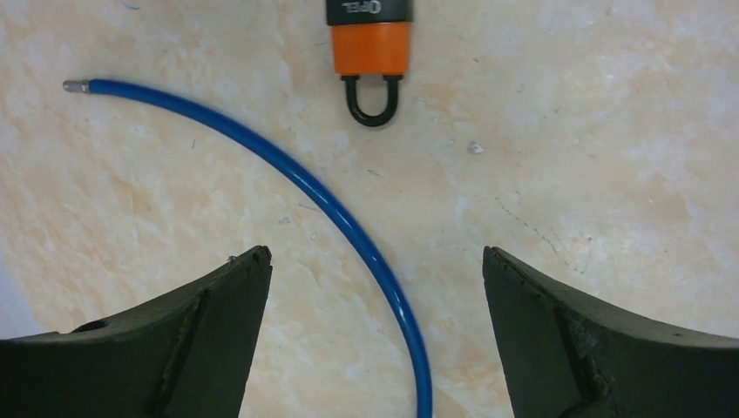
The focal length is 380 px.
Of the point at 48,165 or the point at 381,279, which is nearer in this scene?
the point at 381,279

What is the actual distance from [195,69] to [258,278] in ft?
0.640

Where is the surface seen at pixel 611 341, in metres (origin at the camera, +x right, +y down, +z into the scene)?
(0.043, 0.024, 0.068)

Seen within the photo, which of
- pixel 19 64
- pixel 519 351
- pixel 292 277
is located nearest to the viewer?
pixel 519 351

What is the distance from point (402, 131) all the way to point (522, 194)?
0.080 m

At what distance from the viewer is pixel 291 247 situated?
285mm

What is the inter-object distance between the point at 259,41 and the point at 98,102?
0.162m

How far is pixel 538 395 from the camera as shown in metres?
0.098

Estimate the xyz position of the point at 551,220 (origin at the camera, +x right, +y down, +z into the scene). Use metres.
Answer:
(0.102, 0.007, 0.218)

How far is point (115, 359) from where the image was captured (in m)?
0.062

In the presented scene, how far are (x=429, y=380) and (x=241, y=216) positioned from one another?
0.611 feet

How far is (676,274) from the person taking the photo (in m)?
0.206

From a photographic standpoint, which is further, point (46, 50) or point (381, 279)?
point (46, 50)

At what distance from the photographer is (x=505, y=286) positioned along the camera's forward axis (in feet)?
0.400

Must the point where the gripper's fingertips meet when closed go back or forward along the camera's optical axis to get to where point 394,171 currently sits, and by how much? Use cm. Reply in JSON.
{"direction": "forward", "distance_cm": 9.0}

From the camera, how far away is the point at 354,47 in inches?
7.97

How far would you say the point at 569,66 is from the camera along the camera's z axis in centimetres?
19.1

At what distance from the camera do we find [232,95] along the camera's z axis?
259 millimetres

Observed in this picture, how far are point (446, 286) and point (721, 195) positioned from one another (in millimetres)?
154

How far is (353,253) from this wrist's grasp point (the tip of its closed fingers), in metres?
0.121

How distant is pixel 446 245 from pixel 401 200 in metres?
0.041

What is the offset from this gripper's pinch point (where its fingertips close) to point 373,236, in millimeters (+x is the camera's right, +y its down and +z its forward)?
(-2, -1, 110)

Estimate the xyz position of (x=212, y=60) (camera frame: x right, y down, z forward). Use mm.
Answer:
(-112, -102, 256)

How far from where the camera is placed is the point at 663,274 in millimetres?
208

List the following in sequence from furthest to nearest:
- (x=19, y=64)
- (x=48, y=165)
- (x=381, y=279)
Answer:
1. (x=48, y=165)
2. (x=19, y=64)
3. (x=381, y=279)

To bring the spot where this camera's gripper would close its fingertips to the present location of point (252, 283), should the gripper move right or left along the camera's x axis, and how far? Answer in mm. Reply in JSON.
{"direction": "left", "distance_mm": 42}

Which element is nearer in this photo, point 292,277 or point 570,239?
point 570,239
